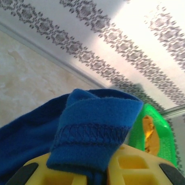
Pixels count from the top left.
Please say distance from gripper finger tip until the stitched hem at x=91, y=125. around 0.040m
